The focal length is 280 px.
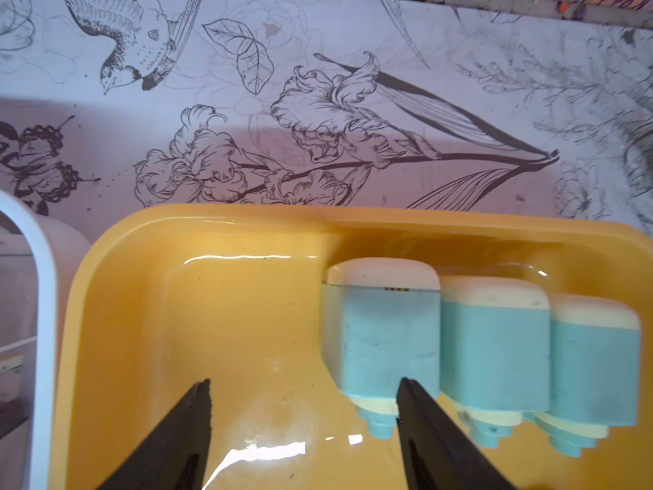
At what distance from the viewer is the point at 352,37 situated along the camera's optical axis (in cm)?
23.7

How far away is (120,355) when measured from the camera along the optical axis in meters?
0.162

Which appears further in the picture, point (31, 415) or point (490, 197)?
point (490, 197)

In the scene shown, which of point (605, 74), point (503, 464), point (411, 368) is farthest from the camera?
point (605, 74)

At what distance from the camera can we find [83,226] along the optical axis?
0.194m

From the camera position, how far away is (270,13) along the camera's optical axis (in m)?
0.226

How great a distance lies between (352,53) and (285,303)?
20.0 centimetres

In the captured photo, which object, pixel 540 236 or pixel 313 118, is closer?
pixel 540 236

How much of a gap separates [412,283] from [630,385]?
0.135m

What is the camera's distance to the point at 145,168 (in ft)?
0.668

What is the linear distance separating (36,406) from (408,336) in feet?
0.585

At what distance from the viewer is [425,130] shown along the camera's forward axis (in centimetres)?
24.5

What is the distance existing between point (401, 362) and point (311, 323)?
0.294ft

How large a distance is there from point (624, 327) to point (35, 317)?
1.085 ft

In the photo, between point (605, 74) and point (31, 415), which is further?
point (605, 74)

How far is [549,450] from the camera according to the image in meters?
0.247

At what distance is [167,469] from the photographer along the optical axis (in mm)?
67

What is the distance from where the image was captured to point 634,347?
0.171m

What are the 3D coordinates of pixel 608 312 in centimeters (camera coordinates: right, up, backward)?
(15.5, -3.4, -16.9)

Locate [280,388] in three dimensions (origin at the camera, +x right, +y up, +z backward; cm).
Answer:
(-3.5, -10.1, -21.4)

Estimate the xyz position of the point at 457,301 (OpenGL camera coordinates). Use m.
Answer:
(0.070, -0.028, -0.160)

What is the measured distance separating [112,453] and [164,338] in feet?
0.209

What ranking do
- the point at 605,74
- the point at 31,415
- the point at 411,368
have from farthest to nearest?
the point at 605,74 > the point at 31,415 > the point at 411,368
